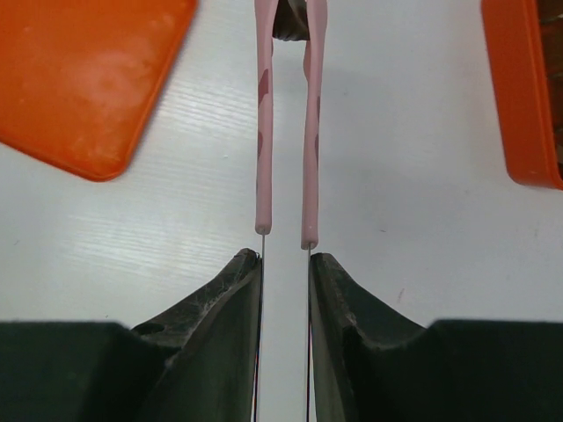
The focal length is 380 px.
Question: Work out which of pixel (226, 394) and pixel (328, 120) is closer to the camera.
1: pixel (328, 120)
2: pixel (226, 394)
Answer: 2

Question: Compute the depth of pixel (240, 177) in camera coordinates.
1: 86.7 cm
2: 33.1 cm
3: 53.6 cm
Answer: 2

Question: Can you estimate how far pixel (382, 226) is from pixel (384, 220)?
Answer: 0.6 cm

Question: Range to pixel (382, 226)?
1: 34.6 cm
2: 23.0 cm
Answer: 1

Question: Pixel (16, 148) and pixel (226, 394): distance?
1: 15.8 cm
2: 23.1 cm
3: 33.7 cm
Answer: 3

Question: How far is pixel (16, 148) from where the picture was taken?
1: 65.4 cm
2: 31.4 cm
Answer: 2

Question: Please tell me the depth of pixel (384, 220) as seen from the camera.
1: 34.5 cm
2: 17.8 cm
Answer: 1

